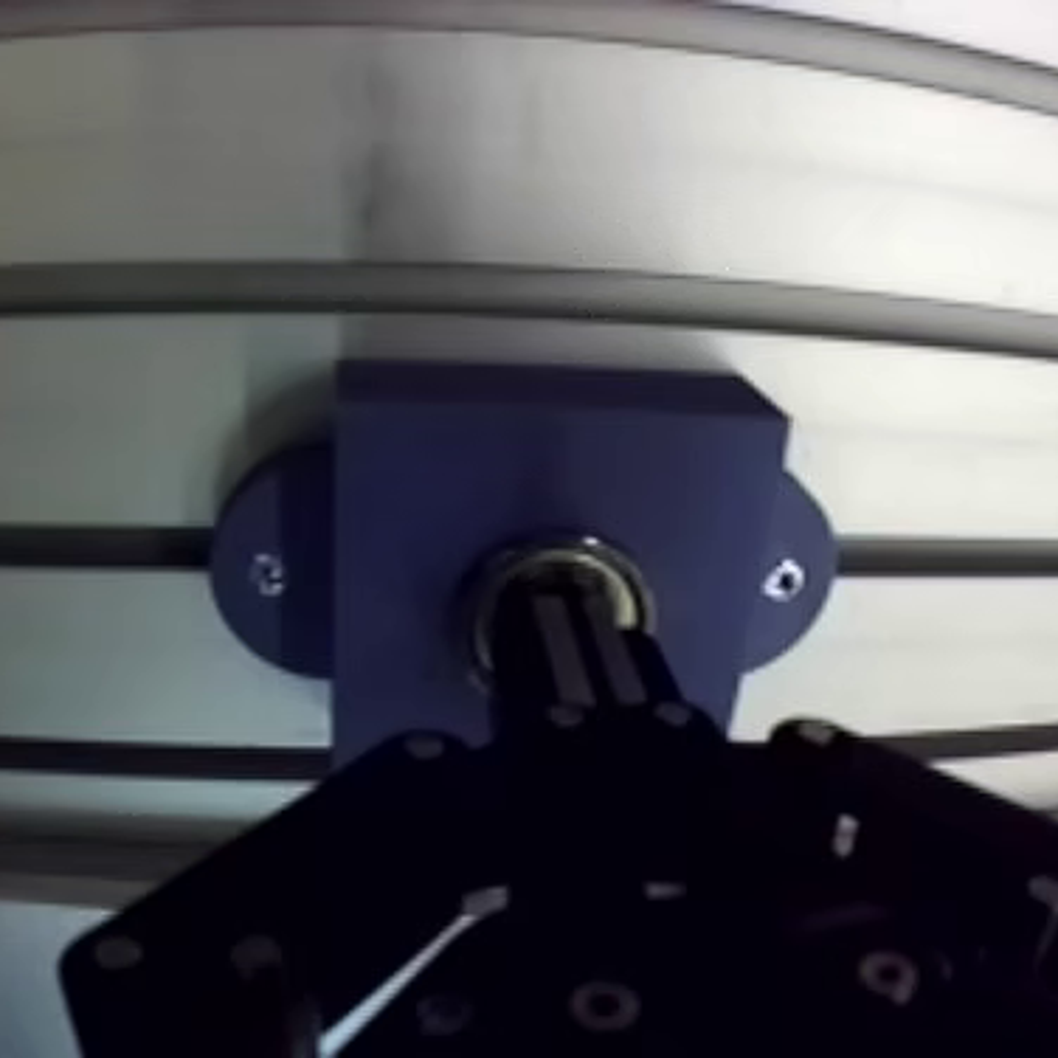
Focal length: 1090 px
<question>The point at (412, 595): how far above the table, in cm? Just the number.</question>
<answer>2.5</answer>
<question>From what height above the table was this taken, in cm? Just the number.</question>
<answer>18.3</answer>
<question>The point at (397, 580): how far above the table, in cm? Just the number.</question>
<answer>2.5</answer>
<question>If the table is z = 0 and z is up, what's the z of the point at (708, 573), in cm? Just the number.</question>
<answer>2.4</answer>
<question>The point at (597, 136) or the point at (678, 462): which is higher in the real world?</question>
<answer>point at (678, 462)</answer>
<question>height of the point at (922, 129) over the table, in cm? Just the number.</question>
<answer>0.0</answer>
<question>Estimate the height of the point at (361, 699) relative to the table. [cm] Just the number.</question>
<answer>2.6</answer>
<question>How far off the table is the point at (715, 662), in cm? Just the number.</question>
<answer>2.5</answer>
